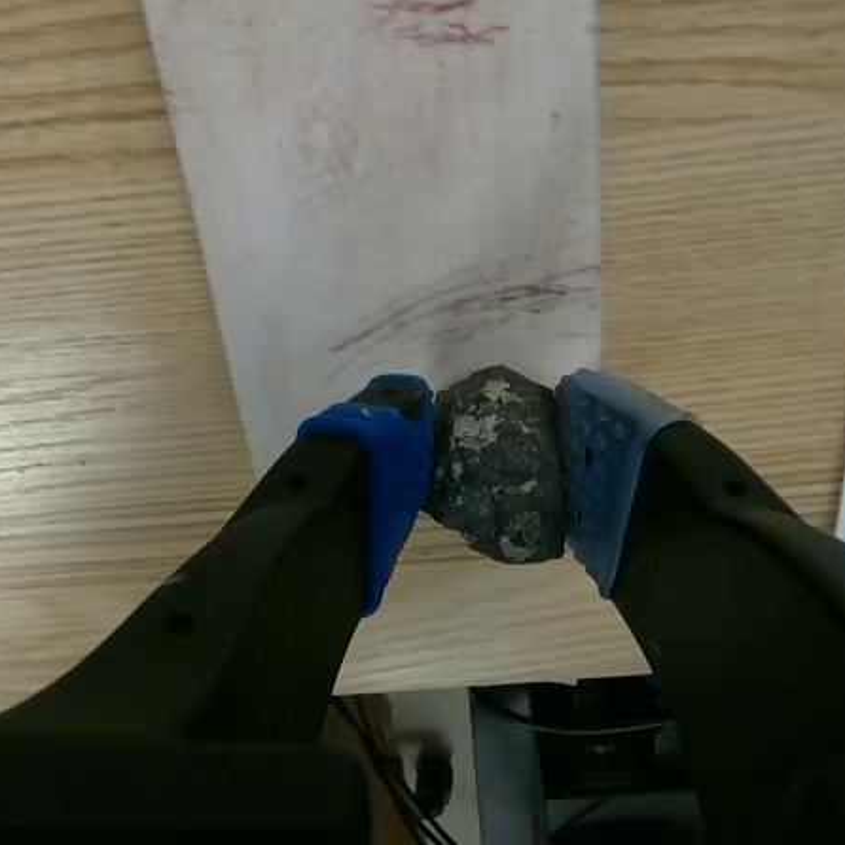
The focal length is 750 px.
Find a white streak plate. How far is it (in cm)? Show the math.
Position in the image: (381, 182)
Edge pixels: (192, 202), (597, 193)
Span in the image = √((597 − 192)² + (202 − 193)²) = 405 px
Physical span ≈ 5.8 cm
Distance from the camera = focal length × physical span ÷ span in the image = 750 × 5.8 ÷ 405 = 10.7 cm
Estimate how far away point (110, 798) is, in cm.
4.9
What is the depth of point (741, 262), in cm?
12.4
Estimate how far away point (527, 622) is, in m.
0.158
